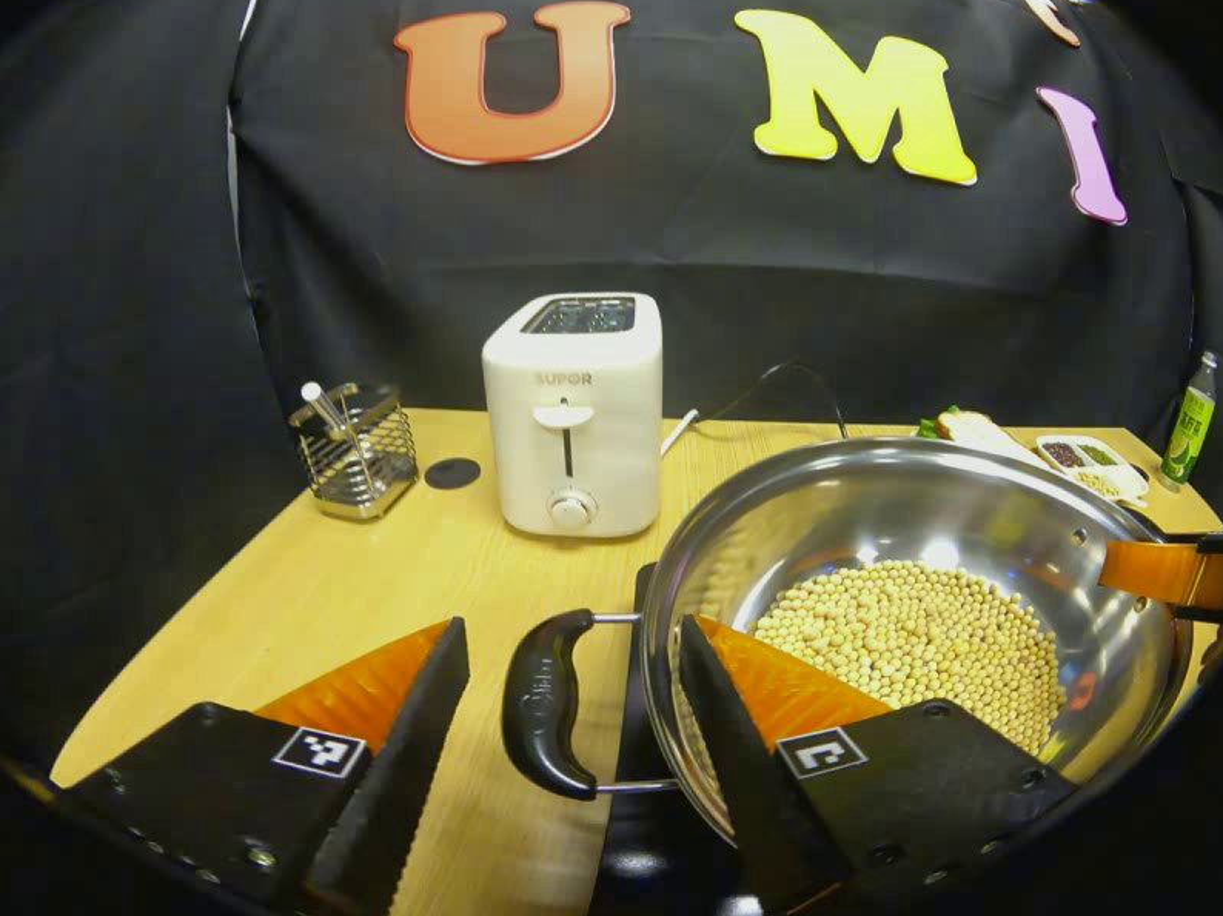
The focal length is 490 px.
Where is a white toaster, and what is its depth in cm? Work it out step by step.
Location: (572, 361)
Edge pixels: (489, 414), (661, 414)
Span in pixels = 661 - 489 = 172 px
Real span ≈ 10.8 cm
Distance = focal length · real span / span in pixels = 490 · 10.8 / 172 = 30.8 cm
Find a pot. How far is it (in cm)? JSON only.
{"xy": [846, 502], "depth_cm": 22.9}
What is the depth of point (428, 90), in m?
0.45
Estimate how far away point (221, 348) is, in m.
0.50
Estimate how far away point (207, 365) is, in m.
0.48
